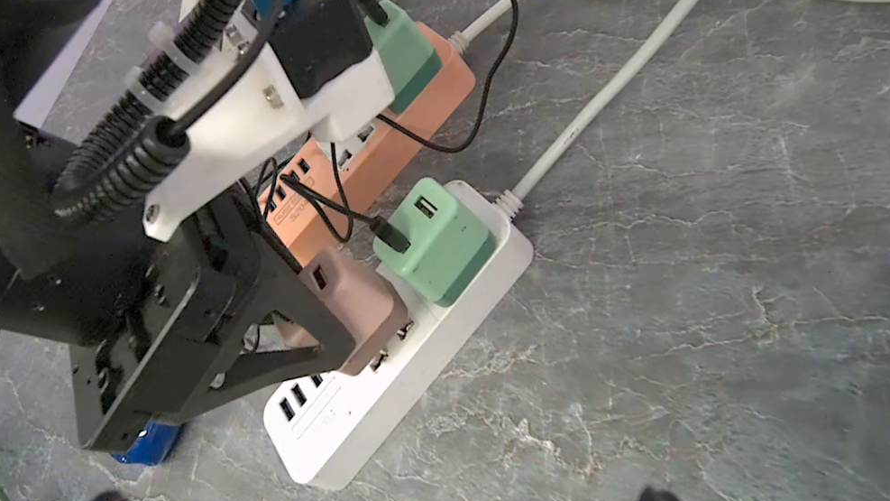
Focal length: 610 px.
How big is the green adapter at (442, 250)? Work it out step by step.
True size ≈ 4.8 cm
Edge pixels: (395, 211), (474, 276)
Apparent size = √((474 − 395)² + (276 − 211)²) = 102 px
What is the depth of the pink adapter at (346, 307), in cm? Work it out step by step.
True size ≈ 4.7 cm
Edge pixels: (305, 266), (384, 346)
Apparent size = √((384 − 305)² + (346 − 266)²) = 112 px
Distance from the camera = focal length × true size / apparent size = 610 × 4.7 / 112 = 25.6 cm
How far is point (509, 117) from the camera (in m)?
0.352
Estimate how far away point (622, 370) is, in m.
0.265
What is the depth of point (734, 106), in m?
0.286
